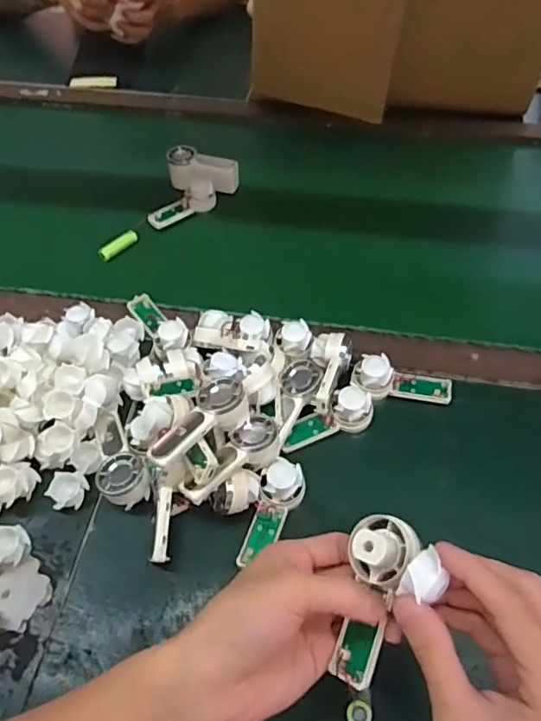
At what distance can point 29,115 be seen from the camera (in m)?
0.887

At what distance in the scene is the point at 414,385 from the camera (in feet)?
1.772

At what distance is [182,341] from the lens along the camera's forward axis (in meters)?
0.551

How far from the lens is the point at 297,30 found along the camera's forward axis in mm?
754

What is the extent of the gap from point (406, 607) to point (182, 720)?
0.126 m

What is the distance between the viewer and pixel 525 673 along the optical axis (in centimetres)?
25.2

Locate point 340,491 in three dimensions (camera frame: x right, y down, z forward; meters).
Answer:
(0.066, 0.124, 0.532)

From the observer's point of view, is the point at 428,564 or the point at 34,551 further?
the point at 34,551

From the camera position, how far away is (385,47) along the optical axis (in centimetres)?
72.9

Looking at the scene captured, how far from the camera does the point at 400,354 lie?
0.580 metres

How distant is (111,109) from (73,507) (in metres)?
0.670

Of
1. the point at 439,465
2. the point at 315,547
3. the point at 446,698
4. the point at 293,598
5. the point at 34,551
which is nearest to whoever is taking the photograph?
the point at 446,698

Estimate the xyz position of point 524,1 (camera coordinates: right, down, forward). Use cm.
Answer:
(32.9, -46.6, 73.1)

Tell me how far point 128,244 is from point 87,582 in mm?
396

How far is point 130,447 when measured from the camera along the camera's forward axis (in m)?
0.485

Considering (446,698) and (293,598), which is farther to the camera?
(293,598)

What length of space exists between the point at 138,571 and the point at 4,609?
0.103 m

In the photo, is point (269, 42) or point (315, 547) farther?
point (269, 42)

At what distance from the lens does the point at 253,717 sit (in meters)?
0.291

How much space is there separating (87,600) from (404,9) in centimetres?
74.1

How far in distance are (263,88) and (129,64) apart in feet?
1.127

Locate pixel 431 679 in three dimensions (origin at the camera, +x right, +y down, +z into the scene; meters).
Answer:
(0.078, 0.155, 0.273)

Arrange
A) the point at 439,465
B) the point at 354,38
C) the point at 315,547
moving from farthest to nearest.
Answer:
1. the point at 354,38
2. the point at 439,465
3. the point at 315,547
